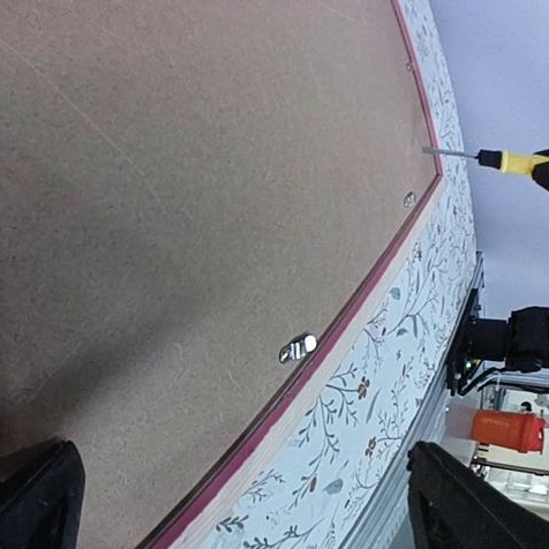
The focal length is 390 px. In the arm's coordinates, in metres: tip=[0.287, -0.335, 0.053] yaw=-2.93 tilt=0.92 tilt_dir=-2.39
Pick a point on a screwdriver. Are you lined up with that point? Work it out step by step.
Screwdriver: at (502, 160)
Where the gripper would land if it went straight down: (156, 428)
Error right in the image: about 0.257 m
Error up in the image: about 0.134 m
Image right, in the arm's axes = (cos(yaw), sin(yaw)) = (cos(-2.93), sin(-2.93)) = (-0.978, -0.210)
Image up, in the arm's axes = (-sin(yaw), cos(yaw)) = (0.210, -0.978)
Move = error right * image right + error up * image up = 0.257 * (-0.978, -0.210) + 0.134 * (0.210, -0.978) = (-0.223, -0.185) m
Target = tip + move = (0.287, -0.335) + (-0.223, -0.185) = (0.064, -0.520) m
Distance to move = sqrt((-0.223)^2 + (-0.185)^2) = 0.290 m
Lined up (within 0.02 m)? 0.290 >= 0.02, so no
